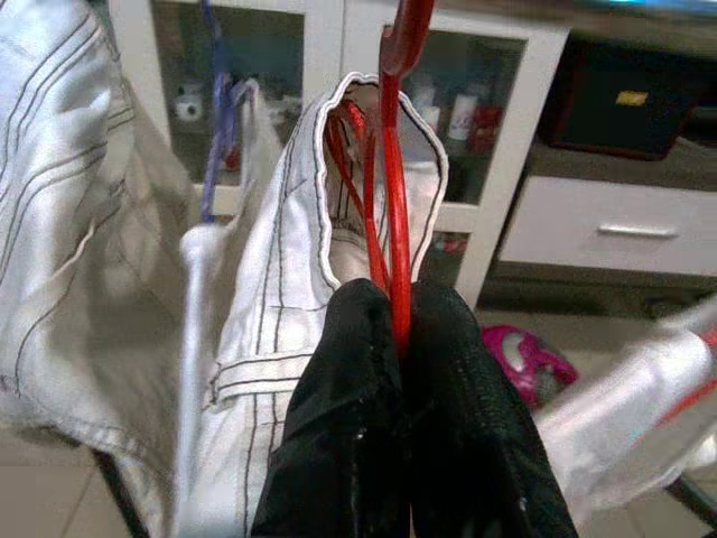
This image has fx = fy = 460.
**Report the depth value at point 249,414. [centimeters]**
11.0

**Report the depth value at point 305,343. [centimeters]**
12.2

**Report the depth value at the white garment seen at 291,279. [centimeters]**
13.3

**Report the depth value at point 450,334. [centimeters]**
7.2

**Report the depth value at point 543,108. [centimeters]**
89.0

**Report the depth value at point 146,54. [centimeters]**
75.8

